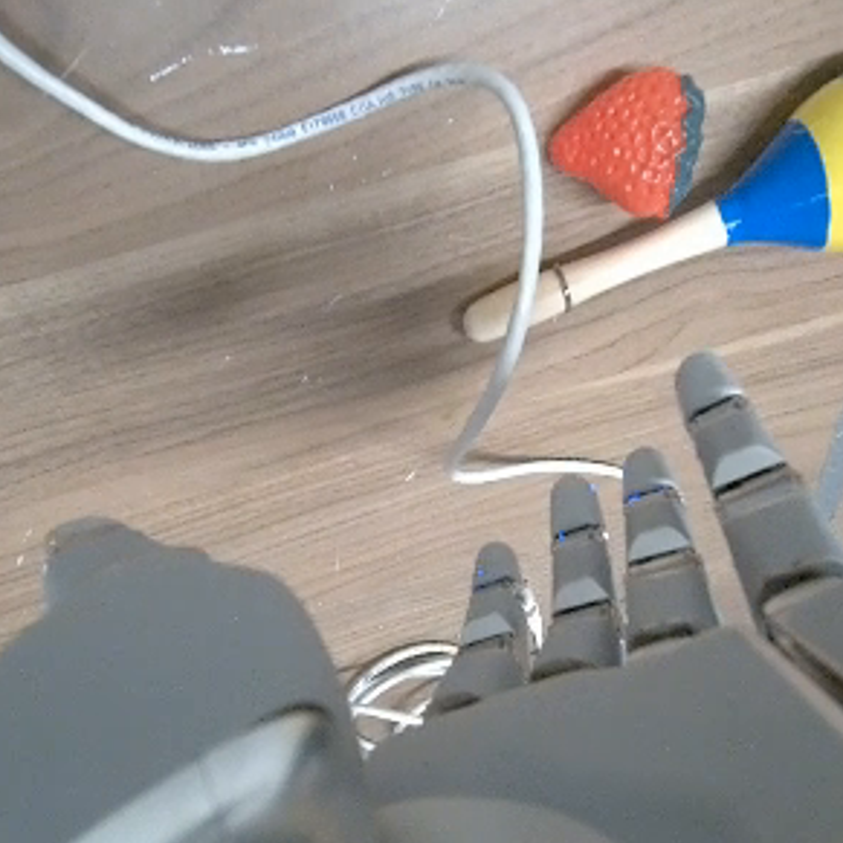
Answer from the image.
Width across the toy strawberry at (627,134), please. (Unit: inches) Number only. Answer: 1.7
How far is the toy strawberry at (627,134) from where the picture was taken? (Unit: inches) Number only. Answer: 8.5
So how far away from us is the striped maraca at (818,172) in this picture? (Unit: inches) Number only. Answer: 8.7
How far does the toy strawberry at (627,134) sit from the striped maraca at (818,172)? (Unit: inches) Number only. Answer: 2.7
